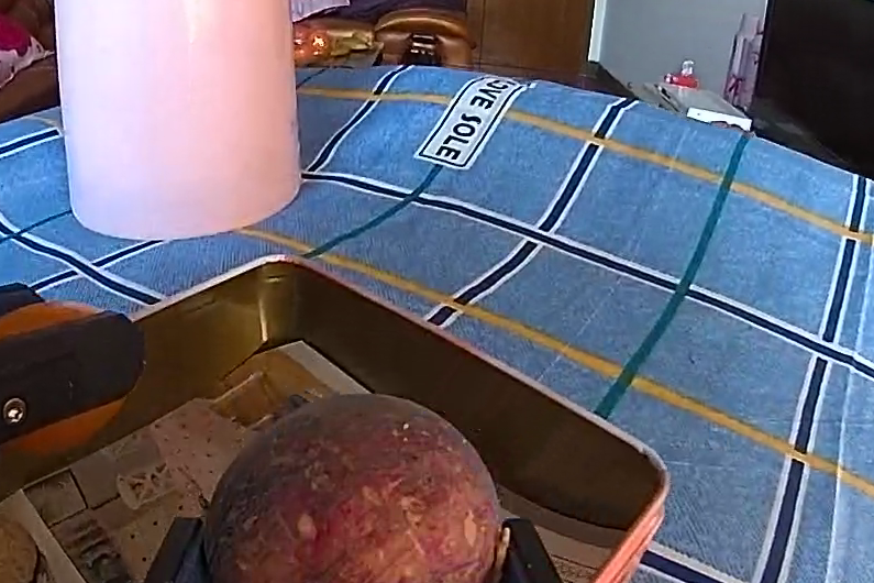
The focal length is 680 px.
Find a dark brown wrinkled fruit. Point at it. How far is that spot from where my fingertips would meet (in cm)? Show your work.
Where the fingertips would meet: pixel (353, 546), depth: about 12.9 cm
Dark brown wrinkled fruit: pixel (354, 523), depth: about 9.5 cm
Forward = object depth - fingertip depth = 9.5 - 12.9 = -3.4 cm
Right of the fingertips: about 0.0 cm
Down from the fingertips: about -1.3 cm
Distance = sqrt(forward^2 + right^2 + down^2) = sqrt((-3.4)^2 + 0.0^2 + (-1.3)^2) = 3.6 cm
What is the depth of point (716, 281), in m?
0.29
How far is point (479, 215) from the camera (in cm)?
34.9
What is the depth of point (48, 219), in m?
0.36
